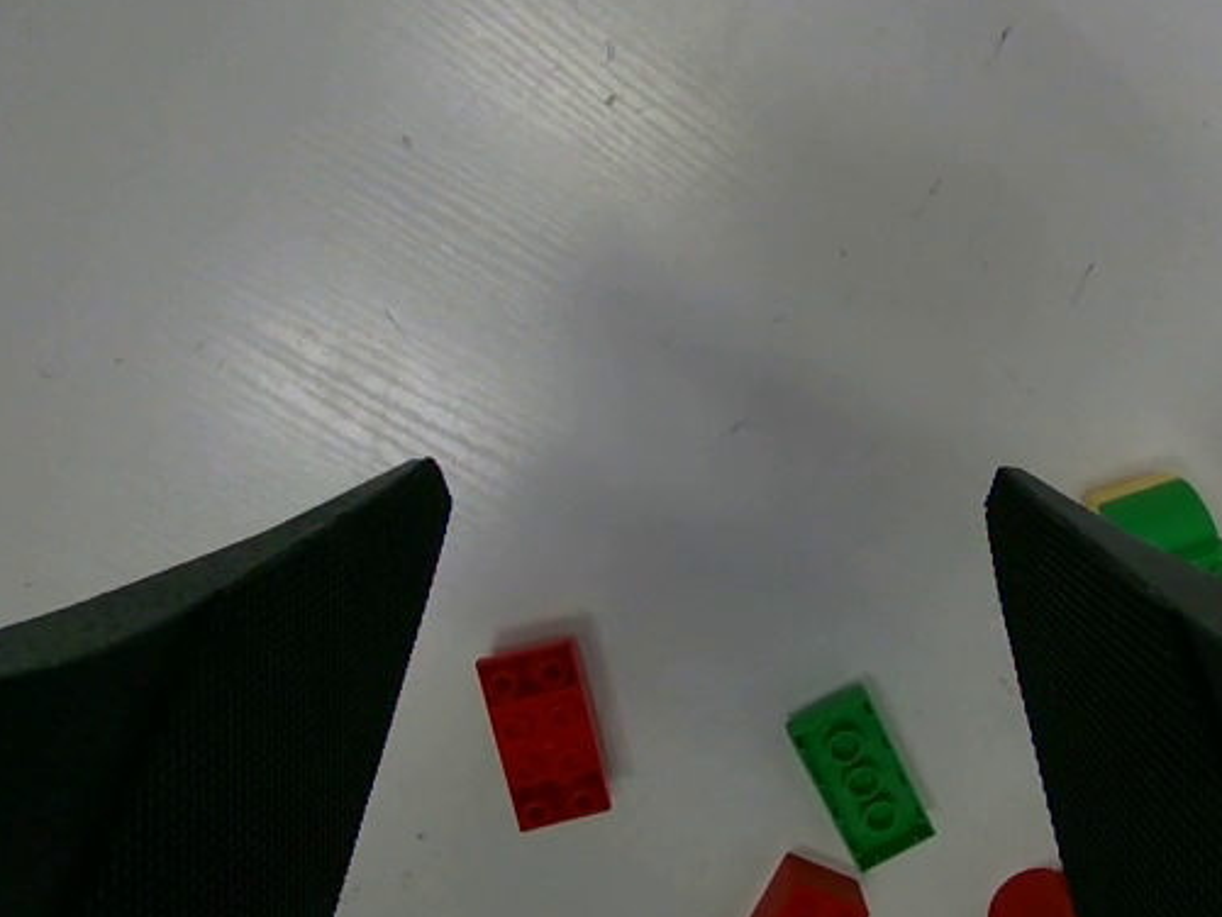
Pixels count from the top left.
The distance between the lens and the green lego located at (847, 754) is 34.0 cm.
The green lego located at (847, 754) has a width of 3.1 cm.
